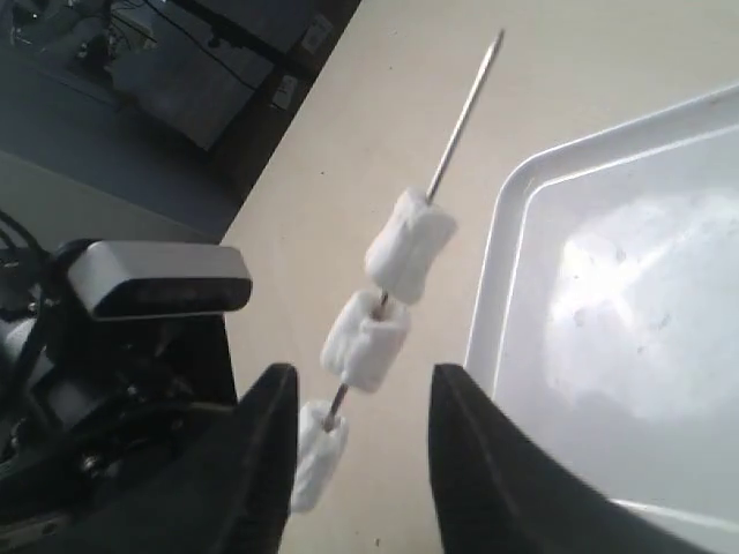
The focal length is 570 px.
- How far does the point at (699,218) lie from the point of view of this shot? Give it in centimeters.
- I'd say 24.6 centimeters.
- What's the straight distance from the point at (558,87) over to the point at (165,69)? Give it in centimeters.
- Straight line: 165.5 centimeters.
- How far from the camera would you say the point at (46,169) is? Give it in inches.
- The camera is 55.7 inches from the point at (46,169).
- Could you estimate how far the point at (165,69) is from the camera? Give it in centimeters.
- 176.8 centimeters from the camera.
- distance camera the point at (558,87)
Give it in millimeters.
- The point at (558,87) sits about 363 millimeters away.
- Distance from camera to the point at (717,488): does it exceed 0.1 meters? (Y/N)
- Y
